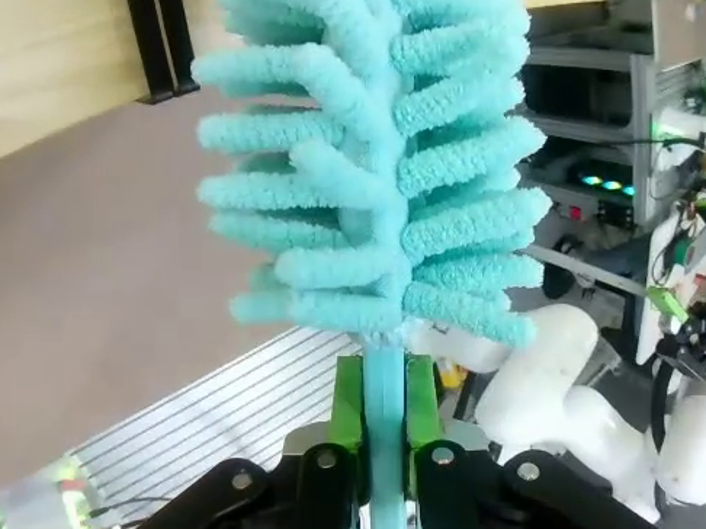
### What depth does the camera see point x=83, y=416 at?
22.2 inches.

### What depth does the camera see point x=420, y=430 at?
4.5 inches.

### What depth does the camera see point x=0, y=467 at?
20.4 inches.

